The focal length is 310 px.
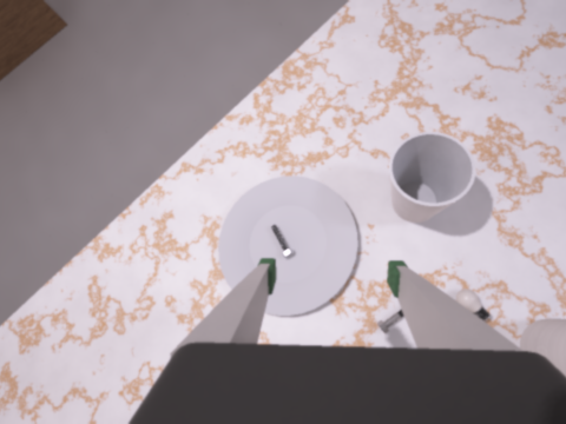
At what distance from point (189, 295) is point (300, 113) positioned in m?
0.30

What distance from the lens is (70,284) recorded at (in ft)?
1.52

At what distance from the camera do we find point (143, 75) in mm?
1717

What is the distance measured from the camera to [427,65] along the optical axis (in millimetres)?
445

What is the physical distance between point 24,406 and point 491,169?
66.5 centimetres

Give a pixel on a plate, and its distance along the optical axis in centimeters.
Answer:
(303, 231), 40.5 centimeters

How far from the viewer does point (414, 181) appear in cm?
39.1

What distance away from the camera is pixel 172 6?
6.045ft

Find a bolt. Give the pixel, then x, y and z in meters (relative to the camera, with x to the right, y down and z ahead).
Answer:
(390, 320), at (0.121, 0.122, 0.343)

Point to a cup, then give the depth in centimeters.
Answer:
(428, 174), 36.7 centimeters

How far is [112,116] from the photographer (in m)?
1.67

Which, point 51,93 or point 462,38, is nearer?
point 462,38

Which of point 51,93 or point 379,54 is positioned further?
point 51,93

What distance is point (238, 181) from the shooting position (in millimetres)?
455

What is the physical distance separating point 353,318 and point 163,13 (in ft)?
6.84

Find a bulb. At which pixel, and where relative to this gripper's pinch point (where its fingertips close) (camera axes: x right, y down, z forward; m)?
[472, 303], offset (0.174, 0.065, 0.150)

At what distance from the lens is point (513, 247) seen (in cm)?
34.6

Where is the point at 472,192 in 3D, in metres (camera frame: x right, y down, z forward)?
(0.235, -0.024, 0.375)

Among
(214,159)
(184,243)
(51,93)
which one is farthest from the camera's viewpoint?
(51,93)

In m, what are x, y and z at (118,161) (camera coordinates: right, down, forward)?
(-0.789, -0.240, 1.569)

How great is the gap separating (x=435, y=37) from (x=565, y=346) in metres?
0.43
